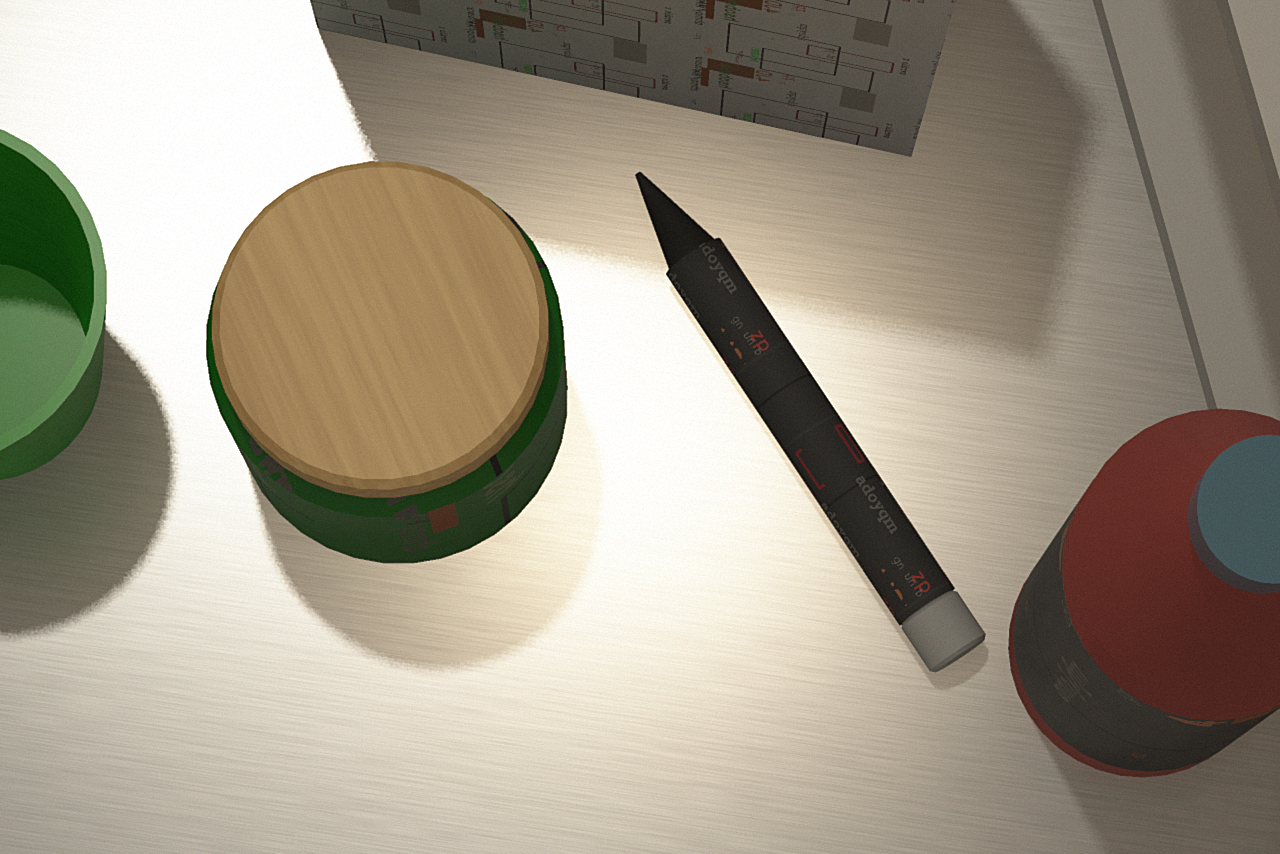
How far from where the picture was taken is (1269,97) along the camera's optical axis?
0.851m

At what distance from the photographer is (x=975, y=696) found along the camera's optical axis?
3.191 ft

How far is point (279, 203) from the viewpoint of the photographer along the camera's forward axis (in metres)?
0.898

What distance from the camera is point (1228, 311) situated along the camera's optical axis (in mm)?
980

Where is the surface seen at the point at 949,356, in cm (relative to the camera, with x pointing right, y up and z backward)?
(7.9, 1.8, -98.9)

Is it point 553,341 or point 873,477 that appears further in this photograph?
point 873,477

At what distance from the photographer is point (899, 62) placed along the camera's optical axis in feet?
3.020

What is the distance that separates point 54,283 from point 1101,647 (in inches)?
11.80

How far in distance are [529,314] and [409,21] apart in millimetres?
119

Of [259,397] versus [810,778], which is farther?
[810,778]

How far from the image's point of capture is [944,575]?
0.966 meters

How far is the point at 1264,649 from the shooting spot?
812mm

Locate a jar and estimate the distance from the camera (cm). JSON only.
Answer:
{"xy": [390, 361], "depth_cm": 89.1}

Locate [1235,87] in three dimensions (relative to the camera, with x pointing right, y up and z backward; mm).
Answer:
(151, 86, -991)

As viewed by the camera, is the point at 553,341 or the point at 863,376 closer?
the point at 553,341

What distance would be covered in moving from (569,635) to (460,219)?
0.129 meters

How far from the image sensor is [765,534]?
980mm

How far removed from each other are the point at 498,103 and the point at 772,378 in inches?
4.09
